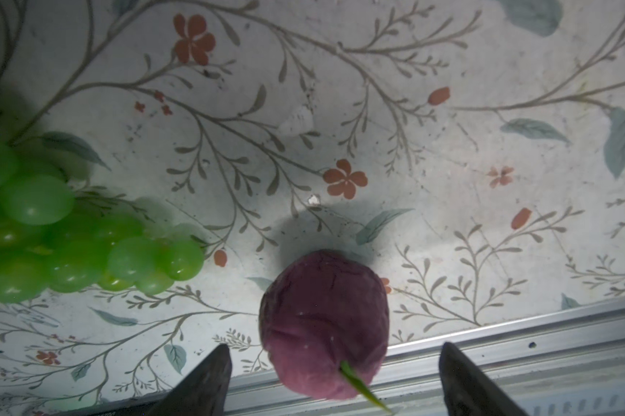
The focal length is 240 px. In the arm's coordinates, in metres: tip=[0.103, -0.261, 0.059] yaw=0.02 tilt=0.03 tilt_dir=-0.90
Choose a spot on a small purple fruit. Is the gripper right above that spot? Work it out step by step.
Small purple fruit: at (323, 324)
Going straight down, the gripper lands at: (333, 355)
Offset right in the picture ≈ -0.004 m
Offset up in the picture ≈ 0.015 m
Picture right, in the arm's axes = (cos(yaw), sin(yaw)) = (cos(0.02), sin(0.02)) = (1.000, 0.020)
Picture up, in the arm's axes = (-sin(yaw), cos(yaw)) = (-0.020, 1.000)
Move = offset right × picture right + offset up × picture up = -0.004 × (1.000, 0.020) + 0.015 × (-0.020, 1.000) = (-0.004, 0.015) m
Goal = tip + move = (0.103, -0.261) + (-0.004, 0.015) = (0.099, -0.246) m
Distance to move = √((-0.004)² + 0.015²) = 0.016 m
Lined up (within 0.02 m)? 0.016 < 0.02, so yes
